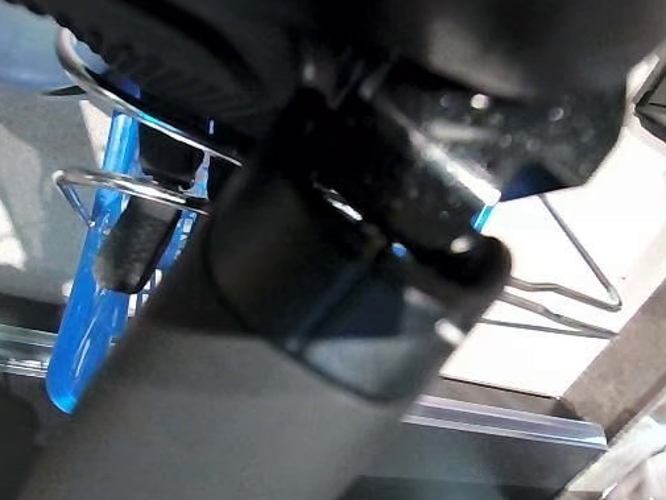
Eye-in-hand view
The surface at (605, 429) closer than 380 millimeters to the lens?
no
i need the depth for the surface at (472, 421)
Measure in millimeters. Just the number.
666
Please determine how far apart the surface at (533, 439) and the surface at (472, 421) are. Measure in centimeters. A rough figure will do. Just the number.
15
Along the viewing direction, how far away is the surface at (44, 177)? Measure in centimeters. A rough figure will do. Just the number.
46
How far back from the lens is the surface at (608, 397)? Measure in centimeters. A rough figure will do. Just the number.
82
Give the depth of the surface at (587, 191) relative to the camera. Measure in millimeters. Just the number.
663
